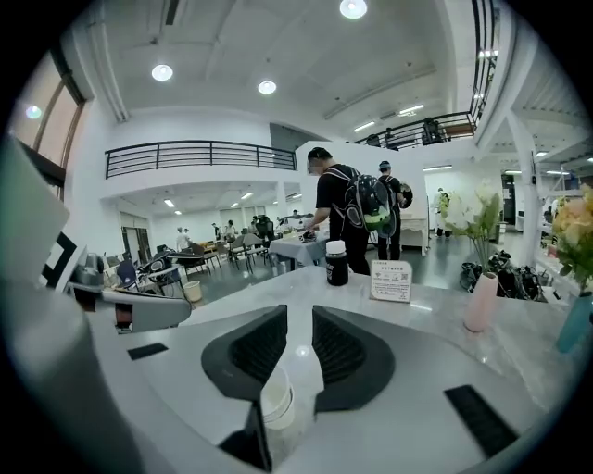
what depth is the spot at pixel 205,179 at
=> Close to 3.23 m.
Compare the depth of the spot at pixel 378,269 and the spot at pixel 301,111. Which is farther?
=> The spot at pixel 301,111 is further away.
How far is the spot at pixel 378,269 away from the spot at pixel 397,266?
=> Straight line: 0.05 m.
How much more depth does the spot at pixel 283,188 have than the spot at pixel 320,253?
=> Roughly 3.29 m farther from the camera.
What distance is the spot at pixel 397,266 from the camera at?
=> 0.35 m or so.
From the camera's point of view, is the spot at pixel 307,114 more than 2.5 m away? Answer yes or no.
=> yes
